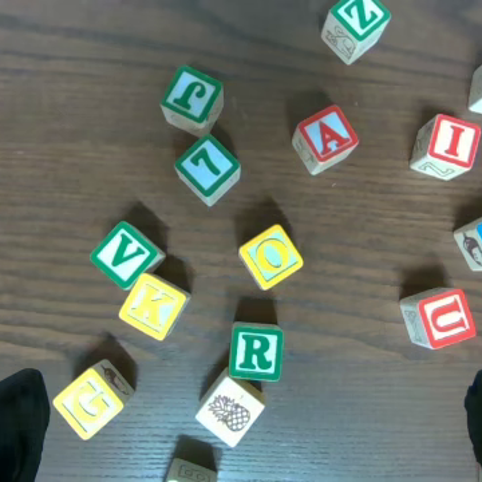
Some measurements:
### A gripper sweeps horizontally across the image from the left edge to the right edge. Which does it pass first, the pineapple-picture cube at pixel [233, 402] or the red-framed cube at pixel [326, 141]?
the pineapple-picture cube

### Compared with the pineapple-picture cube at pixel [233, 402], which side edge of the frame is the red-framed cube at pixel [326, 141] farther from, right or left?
left

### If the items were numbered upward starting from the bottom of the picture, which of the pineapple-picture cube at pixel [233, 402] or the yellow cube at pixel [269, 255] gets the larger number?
the yellow cube

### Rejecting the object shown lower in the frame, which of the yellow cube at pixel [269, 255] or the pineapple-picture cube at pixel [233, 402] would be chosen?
the yellow cube

